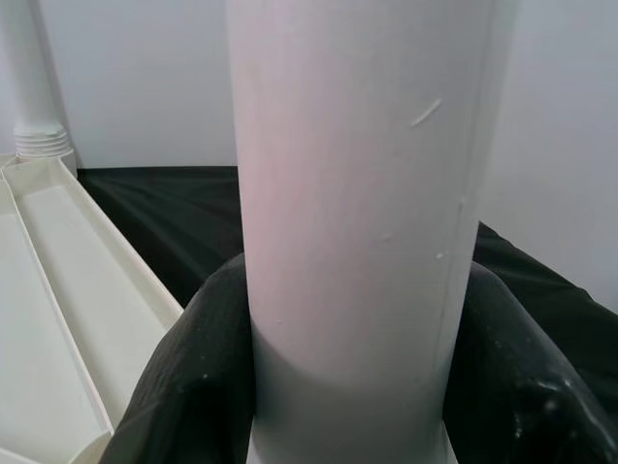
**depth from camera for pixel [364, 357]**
~2.3 inches

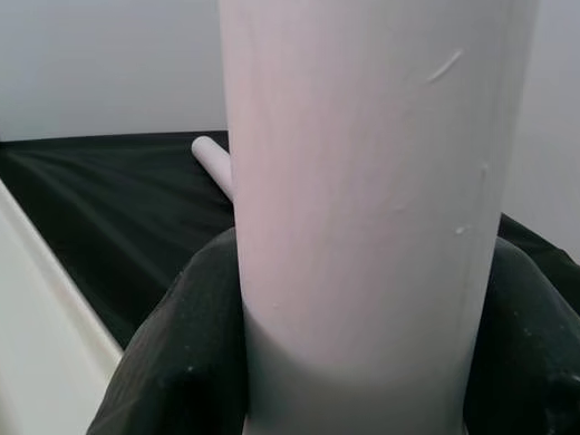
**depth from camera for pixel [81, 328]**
~11.0 inches

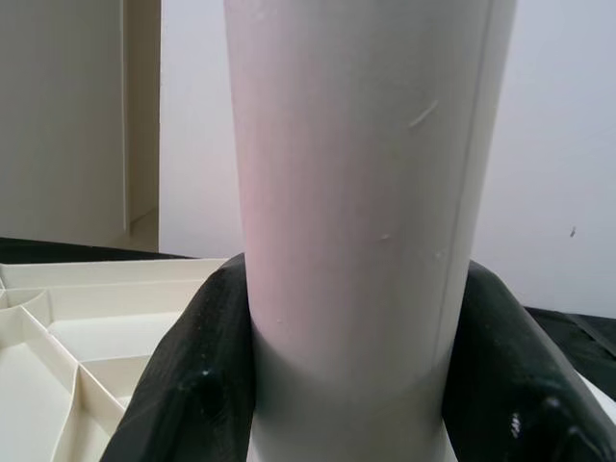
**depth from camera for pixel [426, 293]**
~2.3 inches

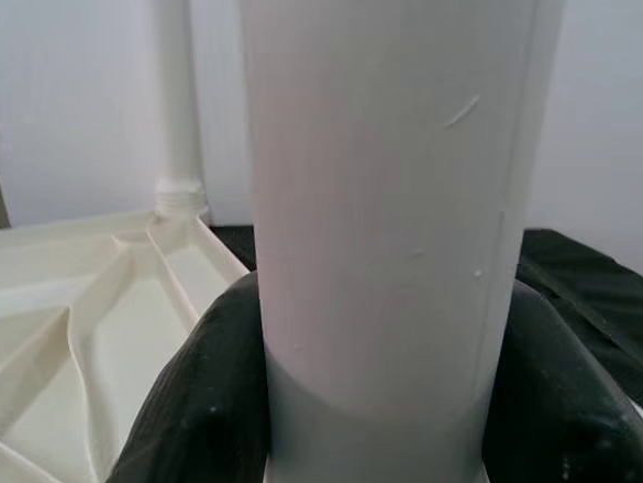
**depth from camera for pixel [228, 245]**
~15.8 inches

